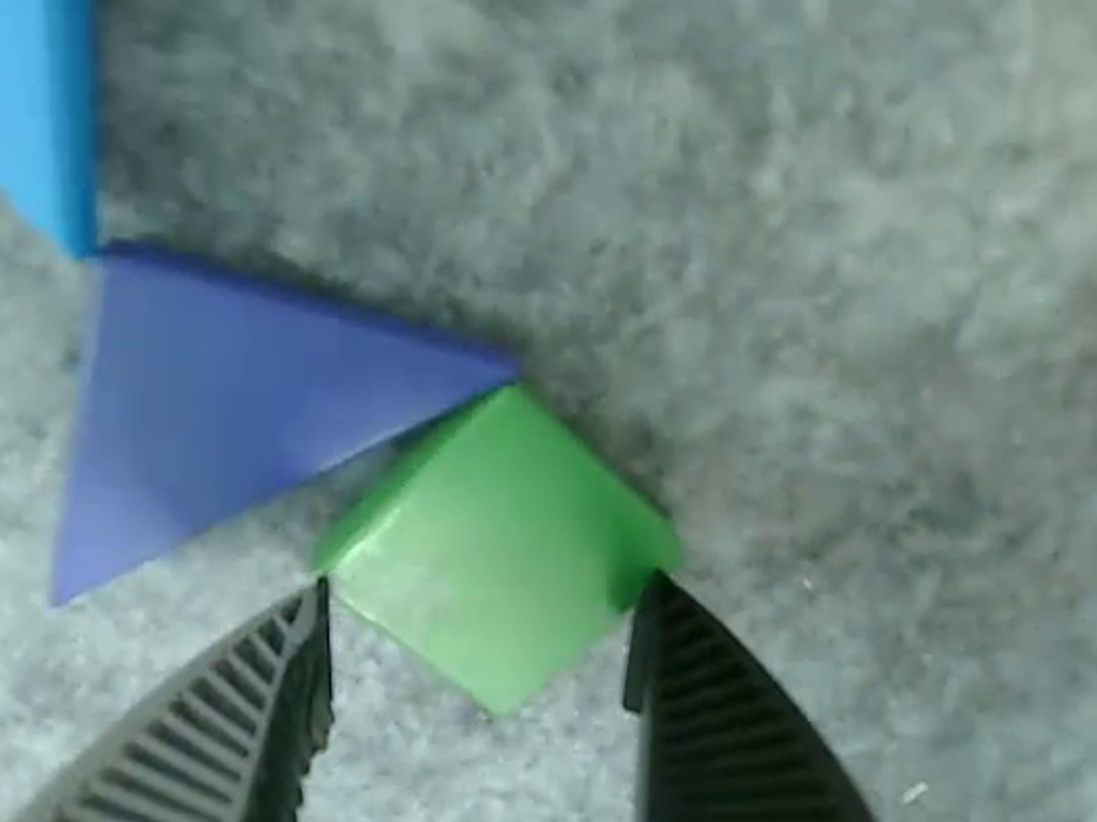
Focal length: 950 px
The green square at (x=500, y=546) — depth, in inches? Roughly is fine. around 5 in
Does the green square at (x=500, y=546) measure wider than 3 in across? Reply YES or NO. NO
